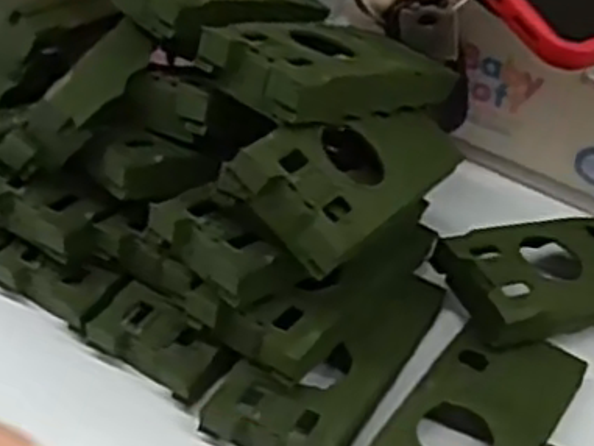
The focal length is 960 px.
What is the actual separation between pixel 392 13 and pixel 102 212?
0.146 metres

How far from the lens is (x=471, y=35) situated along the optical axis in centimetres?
41.5

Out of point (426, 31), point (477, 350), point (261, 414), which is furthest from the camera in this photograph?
point (426, 31)

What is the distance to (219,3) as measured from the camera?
1.119 ft

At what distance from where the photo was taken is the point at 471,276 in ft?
1.168

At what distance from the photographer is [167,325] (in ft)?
1.118

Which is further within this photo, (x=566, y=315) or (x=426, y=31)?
(x=426, y=31)

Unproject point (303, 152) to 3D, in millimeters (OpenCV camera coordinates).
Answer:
(2, -23, 307)

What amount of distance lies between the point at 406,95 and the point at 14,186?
0.487 feet

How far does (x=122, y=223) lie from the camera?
0.347m

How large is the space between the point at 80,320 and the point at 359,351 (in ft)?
0.332

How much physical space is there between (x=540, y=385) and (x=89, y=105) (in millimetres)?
185

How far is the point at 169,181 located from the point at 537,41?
0.470 ft

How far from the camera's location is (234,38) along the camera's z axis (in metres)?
0.316

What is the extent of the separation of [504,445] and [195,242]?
0.402ft

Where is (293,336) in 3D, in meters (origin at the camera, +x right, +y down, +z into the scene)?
(-0.001, 0.037, 0.312)

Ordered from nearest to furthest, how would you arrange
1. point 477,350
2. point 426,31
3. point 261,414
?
point 261,414 → point 477,350 → point 426,31

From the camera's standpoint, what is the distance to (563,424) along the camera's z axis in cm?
34.5

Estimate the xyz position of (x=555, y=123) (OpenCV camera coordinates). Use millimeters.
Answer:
(112, -43, 417)

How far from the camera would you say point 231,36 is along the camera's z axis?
316mm

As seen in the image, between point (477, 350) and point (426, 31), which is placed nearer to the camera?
point (477, 350)

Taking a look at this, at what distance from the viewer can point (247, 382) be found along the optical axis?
32.2 cm

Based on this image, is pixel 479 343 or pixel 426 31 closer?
pixel 479 343
